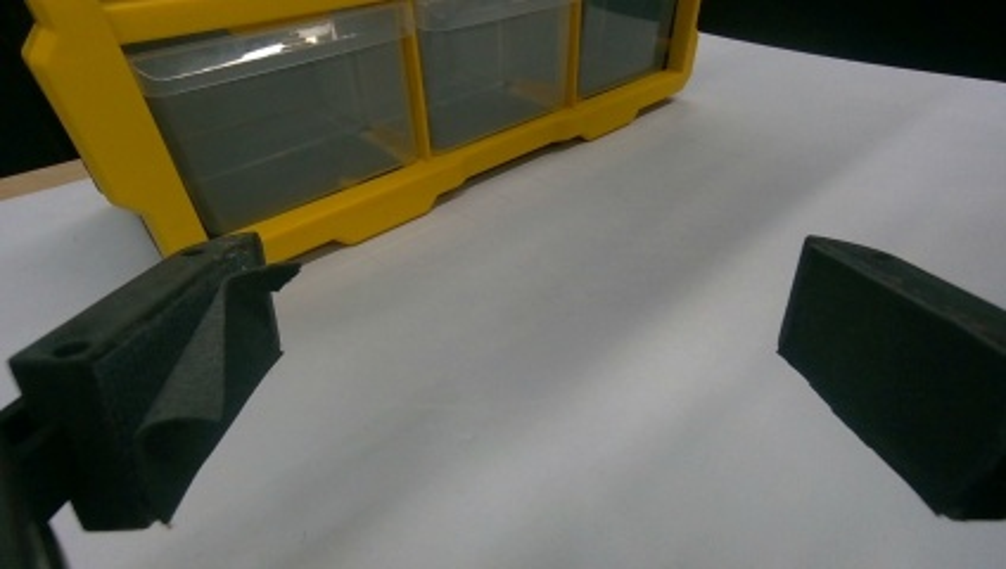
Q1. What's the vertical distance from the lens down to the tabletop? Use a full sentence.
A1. The lens's height over the tabletop is 5.9 inches.

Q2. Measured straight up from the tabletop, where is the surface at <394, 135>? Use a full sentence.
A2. The surface at <394, 135> is 1.8 inches above the tabletop.

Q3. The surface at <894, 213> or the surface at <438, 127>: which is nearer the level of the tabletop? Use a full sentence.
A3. Of the surface at <894, 213> and the surface at <438, 127>, the surface at <894, 213> is lower.

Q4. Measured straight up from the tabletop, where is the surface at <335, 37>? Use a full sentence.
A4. Measured up from the tabletop, the surface at <335, 37> is at 3.8 inches.

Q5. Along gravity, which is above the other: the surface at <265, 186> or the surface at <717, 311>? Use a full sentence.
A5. The one that's higher is the surface at <265, 186>.

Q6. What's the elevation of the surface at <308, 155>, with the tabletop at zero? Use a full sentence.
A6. Measured up from the tabletop, the surface at <308, 155> is at 1.9 inches.

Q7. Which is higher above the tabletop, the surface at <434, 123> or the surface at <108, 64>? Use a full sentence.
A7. The one that's higher is the surface at <108, 64>.

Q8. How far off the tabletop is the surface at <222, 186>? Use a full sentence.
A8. The surface at <222, 186> is 1.9 inches above the tabletop.

